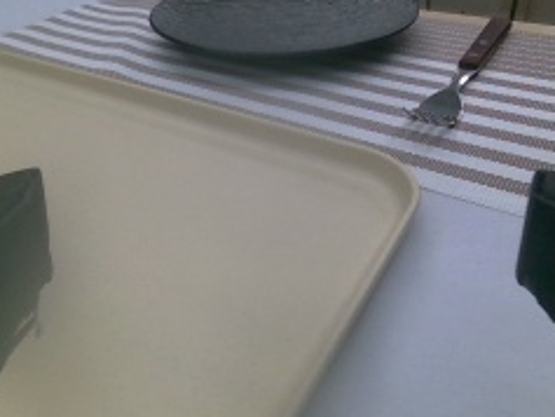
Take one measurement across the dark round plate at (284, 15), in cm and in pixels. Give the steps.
True size ≈ 20.1 cm
Opposite edges: (150, 20), (417, 8)
Apparent size = √((417 − 150)² + (20 − 8)²) = 267 px
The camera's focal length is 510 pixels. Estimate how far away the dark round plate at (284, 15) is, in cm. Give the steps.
Distance = focal length × true size ÷ apparent size = 510 × 20.1 ÷ 267 = 38.4 cm
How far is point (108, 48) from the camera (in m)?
0.408
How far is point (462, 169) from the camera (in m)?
0.237
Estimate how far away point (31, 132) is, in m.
0.287
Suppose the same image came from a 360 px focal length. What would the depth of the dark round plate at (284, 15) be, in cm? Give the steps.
Distance = focal length × true size ÷ apparent size = 360 × 20.1 ÷ 267 = 27.1 cm
